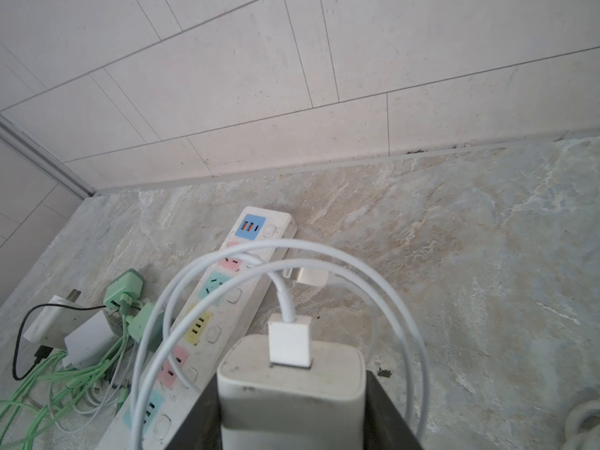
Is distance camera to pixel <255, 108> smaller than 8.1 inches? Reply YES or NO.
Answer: NO.
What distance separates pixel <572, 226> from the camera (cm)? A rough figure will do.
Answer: Looks like 24 centimeters.
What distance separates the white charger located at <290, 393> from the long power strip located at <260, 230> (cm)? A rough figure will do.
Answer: Around 26 centimeters, point to point.
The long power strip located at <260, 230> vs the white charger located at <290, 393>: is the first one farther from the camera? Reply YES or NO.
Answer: YES.
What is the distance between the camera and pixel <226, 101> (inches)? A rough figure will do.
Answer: It's about 15 inches away.
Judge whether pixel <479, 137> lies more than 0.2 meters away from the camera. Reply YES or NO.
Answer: YES.
